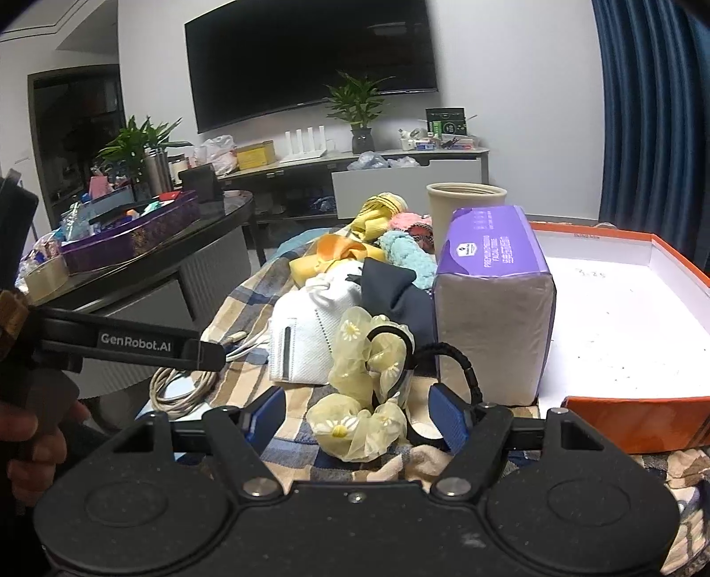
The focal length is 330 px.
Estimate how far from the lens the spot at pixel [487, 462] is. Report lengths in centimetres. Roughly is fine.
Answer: Approx. 6 cm.
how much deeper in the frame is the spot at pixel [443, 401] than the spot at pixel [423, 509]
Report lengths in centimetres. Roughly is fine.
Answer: Approx. 6 cm.
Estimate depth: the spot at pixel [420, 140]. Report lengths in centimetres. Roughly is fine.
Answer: Approx. 132 cm.
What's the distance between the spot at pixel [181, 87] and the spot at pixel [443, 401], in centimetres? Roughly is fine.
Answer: Approx. 223 cm.
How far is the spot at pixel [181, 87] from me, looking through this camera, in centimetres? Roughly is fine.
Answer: Approx. 146 cm.
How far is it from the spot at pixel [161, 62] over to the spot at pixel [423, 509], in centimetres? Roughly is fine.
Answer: Approx. 242 cm.
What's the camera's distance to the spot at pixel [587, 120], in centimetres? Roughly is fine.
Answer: Approx. 124 cm.
